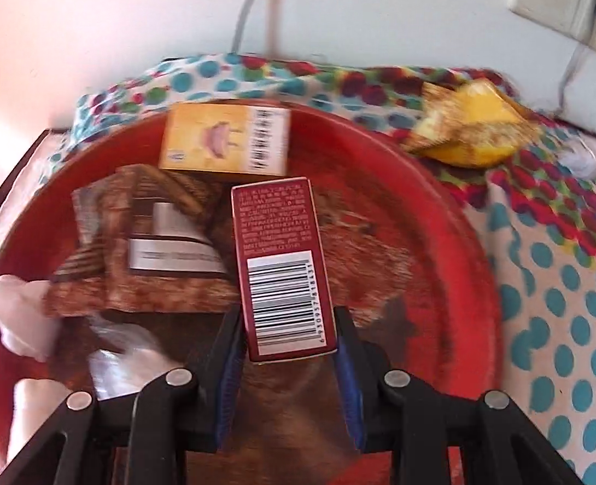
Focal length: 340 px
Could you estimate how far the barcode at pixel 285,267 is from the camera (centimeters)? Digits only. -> 10.9
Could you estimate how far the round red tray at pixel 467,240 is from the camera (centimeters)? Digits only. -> 17.9
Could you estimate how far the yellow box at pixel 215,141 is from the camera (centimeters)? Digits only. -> 21.6
